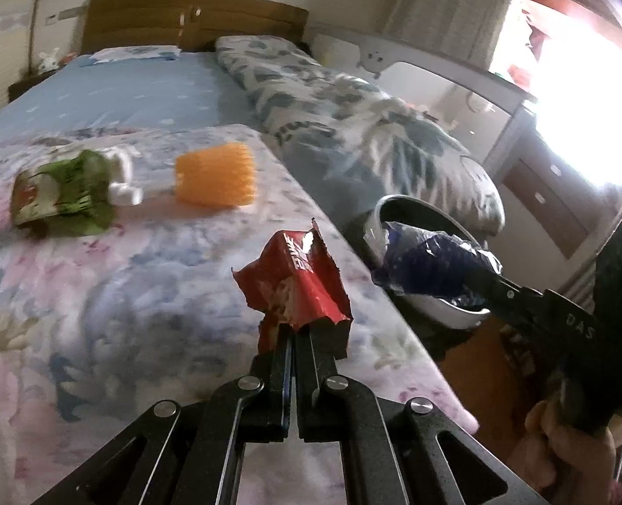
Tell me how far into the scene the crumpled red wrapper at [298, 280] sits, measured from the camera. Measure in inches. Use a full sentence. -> The distance from the camera to the crumpled red wrapper at [298, 280] is 4.9 in.
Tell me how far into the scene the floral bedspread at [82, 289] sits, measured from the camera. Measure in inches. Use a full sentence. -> The distance from the camera to the floral bedspread at [82, 289] is 5.8 in.
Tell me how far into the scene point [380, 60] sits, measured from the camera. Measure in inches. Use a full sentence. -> The distance from the camera to point [380, 60] is 44.6 in.
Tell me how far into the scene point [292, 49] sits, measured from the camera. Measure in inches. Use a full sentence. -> The distance from the camera to point [292, 49] is 60.3 in.
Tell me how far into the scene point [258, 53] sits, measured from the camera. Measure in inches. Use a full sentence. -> The distance from the camera to point [258, 53] is 53.7 in.
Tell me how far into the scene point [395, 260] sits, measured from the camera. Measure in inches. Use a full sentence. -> The distance from the camera to point [395, 260] is 6.6 in.
